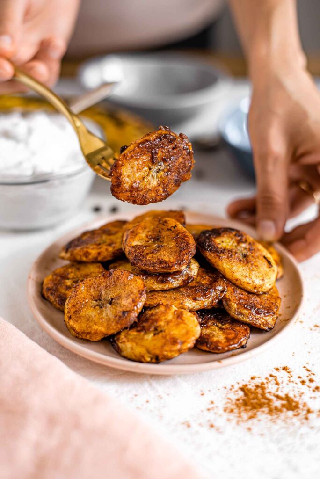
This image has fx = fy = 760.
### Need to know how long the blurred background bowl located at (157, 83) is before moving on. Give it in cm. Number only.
16.3

